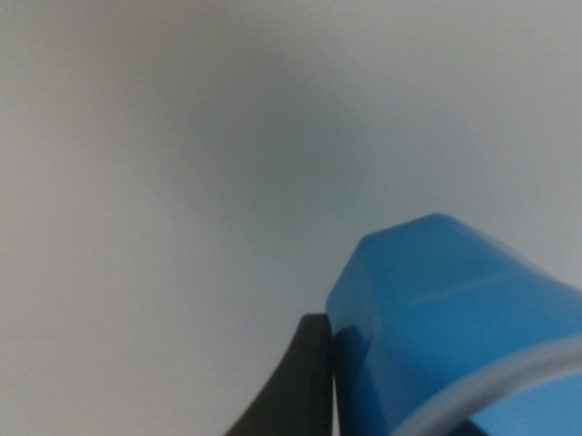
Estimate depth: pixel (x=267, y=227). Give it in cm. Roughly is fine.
17 centimeters.
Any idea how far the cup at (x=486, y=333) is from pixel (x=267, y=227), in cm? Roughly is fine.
7 centimeters.
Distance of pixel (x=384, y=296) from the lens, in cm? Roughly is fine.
15 centimeters.
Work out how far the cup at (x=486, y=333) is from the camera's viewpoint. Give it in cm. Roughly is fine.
15 centimeters.
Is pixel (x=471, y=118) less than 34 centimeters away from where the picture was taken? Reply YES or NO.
YES.
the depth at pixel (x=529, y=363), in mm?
156 millimeters.
